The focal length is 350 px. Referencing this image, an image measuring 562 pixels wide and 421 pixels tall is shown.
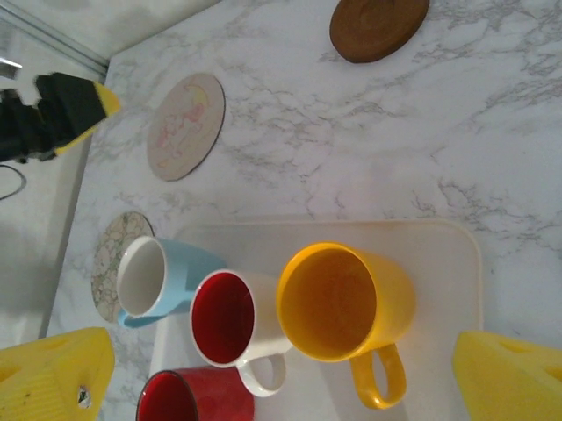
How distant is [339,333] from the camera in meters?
0.295

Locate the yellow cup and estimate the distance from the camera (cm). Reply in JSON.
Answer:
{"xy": [344, 303], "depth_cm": 32.2}

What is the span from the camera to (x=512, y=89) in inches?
11.37

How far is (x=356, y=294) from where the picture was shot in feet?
1.044

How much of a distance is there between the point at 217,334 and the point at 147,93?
0.488 m

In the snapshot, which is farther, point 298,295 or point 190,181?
point 190,181

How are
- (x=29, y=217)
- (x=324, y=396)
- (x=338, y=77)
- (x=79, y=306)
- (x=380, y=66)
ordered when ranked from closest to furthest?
(x=324, y=396), (x=380, y=66), (x=338, y=77), (x=79, y=306), (x=29, y=217)

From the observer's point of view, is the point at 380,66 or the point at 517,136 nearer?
the point at 517,136

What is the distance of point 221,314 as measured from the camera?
36.0 centimetres

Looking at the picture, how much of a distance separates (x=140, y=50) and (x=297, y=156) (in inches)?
19.34

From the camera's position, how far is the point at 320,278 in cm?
29.9

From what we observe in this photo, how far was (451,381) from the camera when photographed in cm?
26.7

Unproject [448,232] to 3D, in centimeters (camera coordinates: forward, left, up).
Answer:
(29.0, -14.1, -1.6)

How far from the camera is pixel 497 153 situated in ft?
0.935

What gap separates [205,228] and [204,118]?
17.3cm

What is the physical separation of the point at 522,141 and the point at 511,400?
0.270m

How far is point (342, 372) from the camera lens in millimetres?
317

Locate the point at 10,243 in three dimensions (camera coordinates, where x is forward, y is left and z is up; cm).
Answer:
(66.4, 52.4, -5.8)
